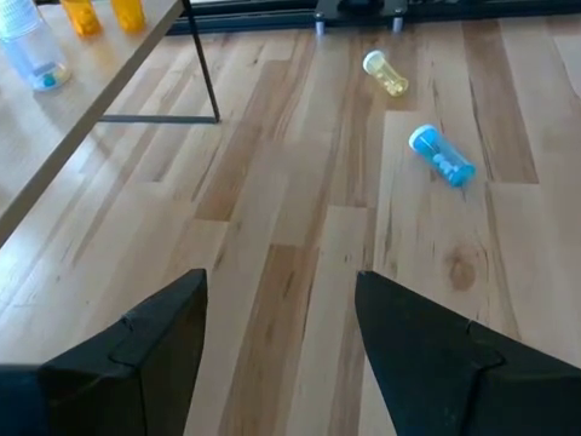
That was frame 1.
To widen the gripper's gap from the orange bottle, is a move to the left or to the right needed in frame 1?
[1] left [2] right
2
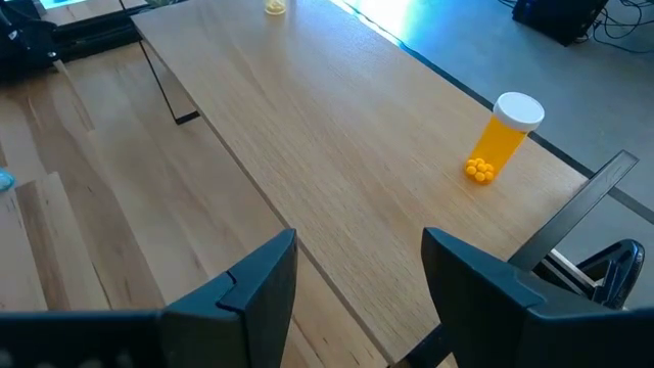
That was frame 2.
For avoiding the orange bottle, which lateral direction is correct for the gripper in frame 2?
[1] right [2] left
2
